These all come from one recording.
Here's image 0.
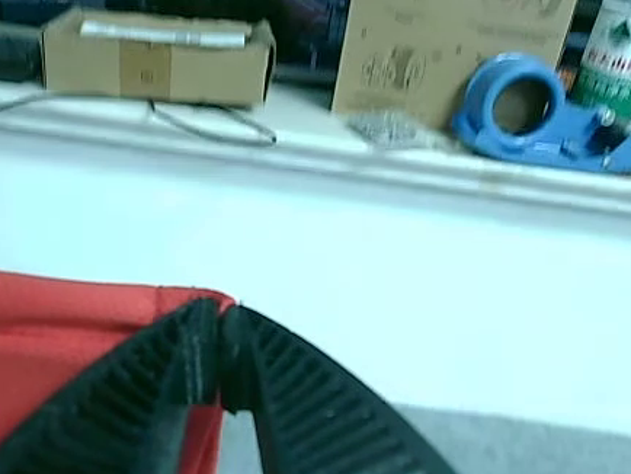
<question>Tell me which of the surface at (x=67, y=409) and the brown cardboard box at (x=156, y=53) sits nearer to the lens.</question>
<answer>surface at (x=67, y=409)</answer>
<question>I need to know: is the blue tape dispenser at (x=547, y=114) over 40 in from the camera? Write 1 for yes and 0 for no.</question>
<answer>0</answer>
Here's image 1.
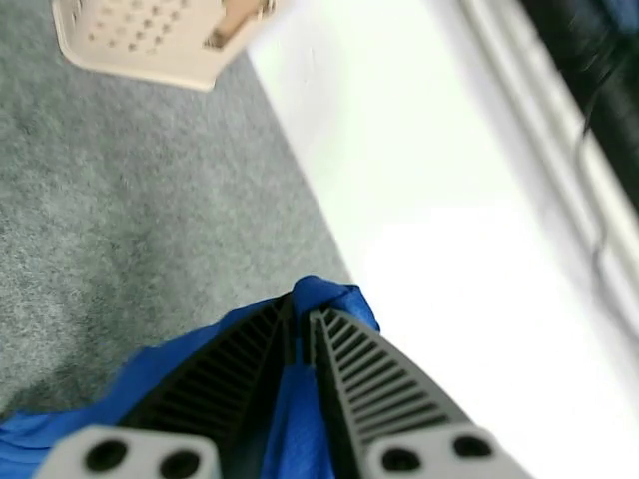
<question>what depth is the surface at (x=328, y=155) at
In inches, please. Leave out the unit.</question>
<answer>20.4</answer>
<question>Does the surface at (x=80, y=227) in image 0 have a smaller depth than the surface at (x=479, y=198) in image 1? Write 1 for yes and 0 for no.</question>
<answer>0</answer>
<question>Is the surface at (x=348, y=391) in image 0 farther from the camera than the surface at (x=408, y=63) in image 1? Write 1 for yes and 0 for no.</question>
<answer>0</answer>
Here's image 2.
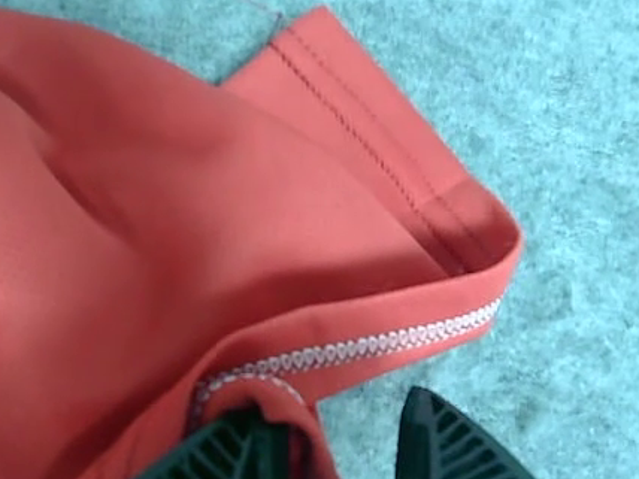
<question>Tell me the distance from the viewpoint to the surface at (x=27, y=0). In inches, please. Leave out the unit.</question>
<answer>7.9</answer>
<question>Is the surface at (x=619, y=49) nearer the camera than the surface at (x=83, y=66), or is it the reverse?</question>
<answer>surface at (x=83, y=66)</answer>
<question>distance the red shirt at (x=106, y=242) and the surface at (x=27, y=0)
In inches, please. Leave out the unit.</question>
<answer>3.6</answer>
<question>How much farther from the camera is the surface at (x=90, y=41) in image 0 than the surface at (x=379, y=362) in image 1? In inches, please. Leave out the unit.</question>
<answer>17.2</answer>
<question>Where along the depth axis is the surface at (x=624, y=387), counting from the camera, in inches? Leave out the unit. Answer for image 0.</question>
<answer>25.9</answer>
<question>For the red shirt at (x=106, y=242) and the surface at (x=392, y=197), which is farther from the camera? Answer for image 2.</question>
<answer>surface at (x=392, y=197)</answer>
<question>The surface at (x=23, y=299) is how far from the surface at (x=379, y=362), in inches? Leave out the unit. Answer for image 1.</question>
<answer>10.3</answer>
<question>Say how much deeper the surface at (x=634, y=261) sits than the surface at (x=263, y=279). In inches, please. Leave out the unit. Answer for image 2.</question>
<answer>1.9</answer>
